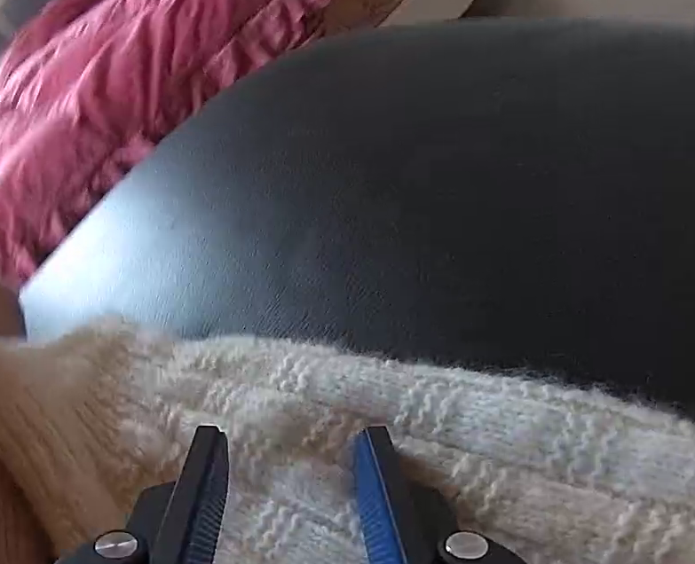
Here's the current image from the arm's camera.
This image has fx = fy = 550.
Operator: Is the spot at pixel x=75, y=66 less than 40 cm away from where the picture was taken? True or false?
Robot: false
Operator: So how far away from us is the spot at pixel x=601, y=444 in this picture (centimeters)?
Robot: 9.9 cm
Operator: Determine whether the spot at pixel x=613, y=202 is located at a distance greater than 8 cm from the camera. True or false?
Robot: true
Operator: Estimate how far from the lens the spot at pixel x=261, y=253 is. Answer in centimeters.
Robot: 19.7 cm
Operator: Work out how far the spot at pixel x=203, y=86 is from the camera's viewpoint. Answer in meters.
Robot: 0.718 m
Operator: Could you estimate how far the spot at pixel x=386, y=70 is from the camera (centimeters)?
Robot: 24.2 cm
